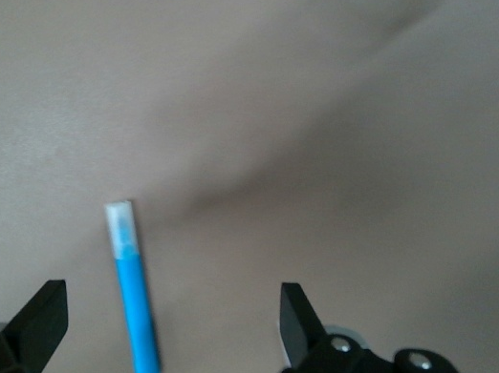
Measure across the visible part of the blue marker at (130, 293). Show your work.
Physical size ≈ 1.6 cm
Edges: (121, 295), (146, 291)
Size in pixels = √((146 - 121)² + (295 - 291)²) = 25 px
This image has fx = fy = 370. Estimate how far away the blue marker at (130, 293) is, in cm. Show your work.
Distance = focal length × physical size / size in pixels = 370 × 1.6 / 25 = 23.7 cm
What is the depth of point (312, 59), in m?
0.230
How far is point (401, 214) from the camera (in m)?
0.245
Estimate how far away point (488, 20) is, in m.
0.227
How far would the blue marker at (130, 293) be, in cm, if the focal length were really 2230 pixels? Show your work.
Distance = focal length × physical size / size in pixels = 2230 × 1.6 / 25 = 142.7 cm
